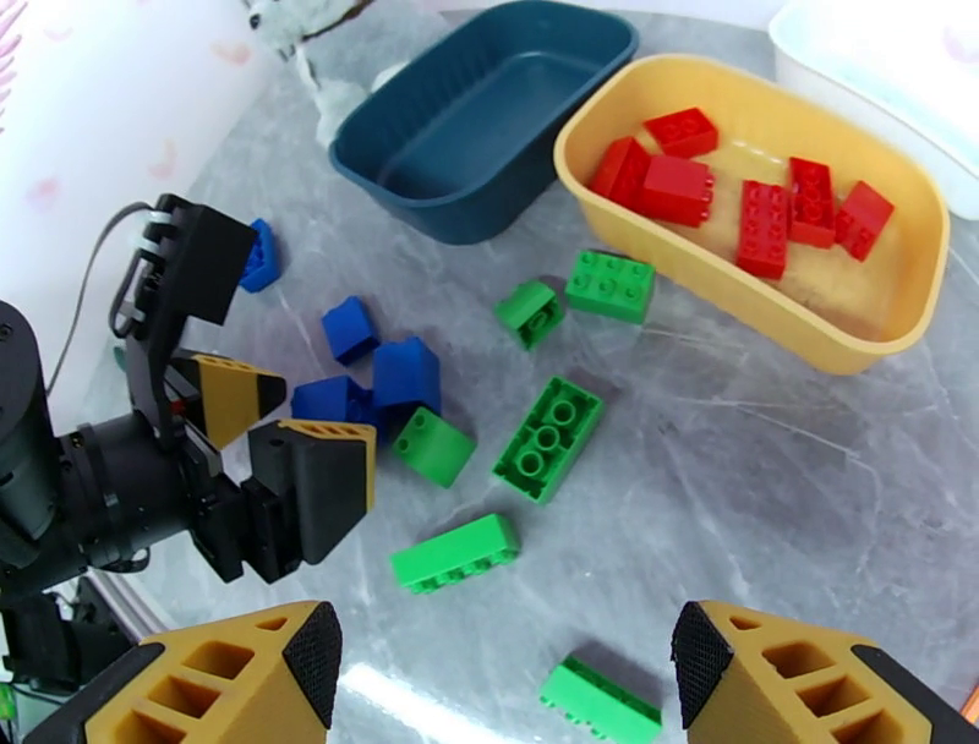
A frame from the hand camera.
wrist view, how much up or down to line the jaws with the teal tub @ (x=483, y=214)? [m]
The up/down move of the end effector in its own frame that lines it up with the teal tub @ (x=483, y=214) is 0.03 m up.

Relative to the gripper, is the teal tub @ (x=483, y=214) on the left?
yes

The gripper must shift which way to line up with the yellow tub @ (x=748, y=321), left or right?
To center on the yellow tub @ (x=748, y=321), the arm must translate right.

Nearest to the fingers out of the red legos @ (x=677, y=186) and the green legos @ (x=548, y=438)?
Weighing the red legos @ (x=677, y=186) against the green legos @ (x=548, y=438), the one closer to the hand is the green legos.

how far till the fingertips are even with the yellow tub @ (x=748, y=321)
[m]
Moving straight along its axis, the tool tip reaches the level of the yellow tub @ (x=748, y=321) after 0.20 m.

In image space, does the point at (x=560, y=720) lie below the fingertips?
Yes.

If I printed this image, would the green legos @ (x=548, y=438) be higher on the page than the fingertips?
Yes.

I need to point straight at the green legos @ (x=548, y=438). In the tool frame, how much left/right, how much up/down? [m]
Aligning the claw with the green legos @ (x=548, y=438) in the gripper's own frame takes 0.02 m right and 0.07 m down.

